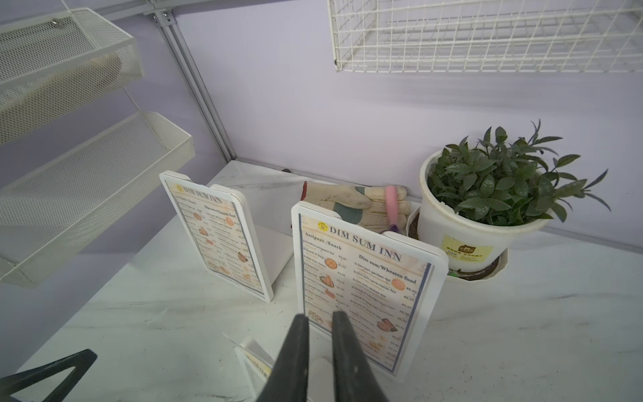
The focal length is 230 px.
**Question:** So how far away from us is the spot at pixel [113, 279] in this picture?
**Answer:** 491 mm

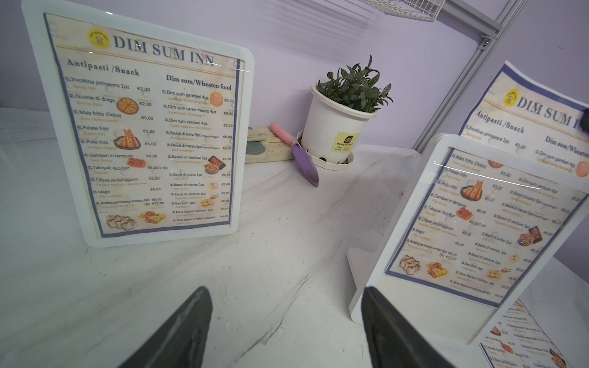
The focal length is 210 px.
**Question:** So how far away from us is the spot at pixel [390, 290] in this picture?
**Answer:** 231 mm

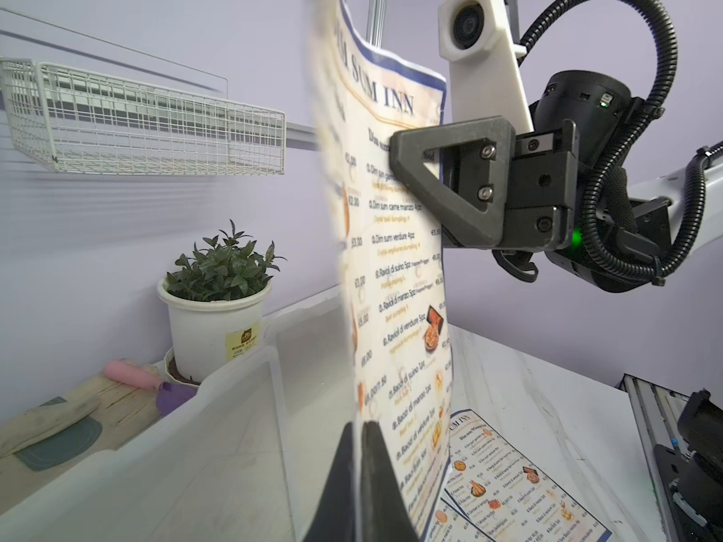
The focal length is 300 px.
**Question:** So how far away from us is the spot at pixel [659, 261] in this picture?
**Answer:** 224 mm

